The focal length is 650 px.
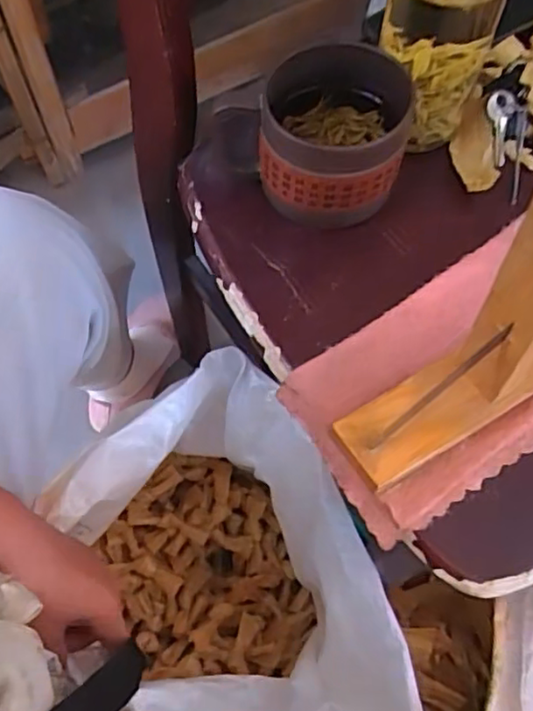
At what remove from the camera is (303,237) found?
0.470m

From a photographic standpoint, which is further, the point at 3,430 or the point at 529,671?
the point at 529,671

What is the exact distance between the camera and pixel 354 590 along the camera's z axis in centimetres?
49.3

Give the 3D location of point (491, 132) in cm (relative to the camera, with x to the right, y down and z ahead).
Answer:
(16.1, -16.0, 50.0)

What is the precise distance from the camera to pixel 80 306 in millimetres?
453

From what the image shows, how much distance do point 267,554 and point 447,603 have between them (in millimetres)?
221

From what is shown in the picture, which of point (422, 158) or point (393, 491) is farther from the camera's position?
point (422, 158)

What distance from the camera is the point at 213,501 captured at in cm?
66.4

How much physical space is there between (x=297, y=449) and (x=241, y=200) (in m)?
0.210

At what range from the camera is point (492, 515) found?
1.242ft

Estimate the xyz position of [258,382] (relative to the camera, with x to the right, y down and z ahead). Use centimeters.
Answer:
(-0.8, 2.4, 57.1)

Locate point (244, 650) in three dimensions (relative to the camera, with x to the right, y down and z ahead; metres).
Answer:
(-0.021, 0.275, 0.589)

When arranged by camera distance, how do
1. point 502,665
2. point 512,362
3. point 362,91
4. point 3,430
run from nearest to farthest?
point 512,362 < point 3,430 < point 362,91 < point 502,665

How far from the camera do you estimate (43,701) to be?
0.285 metres

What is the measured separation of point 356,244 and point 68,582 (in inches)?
11.80

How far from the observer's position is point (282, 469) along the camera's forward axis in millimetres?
562

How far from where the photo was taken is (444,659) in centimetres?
71.9

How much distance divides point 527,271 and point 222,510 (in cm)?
43.9

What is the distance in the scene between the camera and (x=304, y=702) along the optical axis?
1.449ft

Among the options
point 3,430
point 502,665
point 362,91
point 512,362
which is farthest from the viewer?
point 502,665

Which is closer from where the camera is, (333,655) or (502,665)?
(333,655)

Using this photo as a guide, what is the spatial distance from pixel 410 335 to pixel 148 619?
388mm

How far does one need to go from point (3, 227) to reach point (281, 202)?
0.637 feet
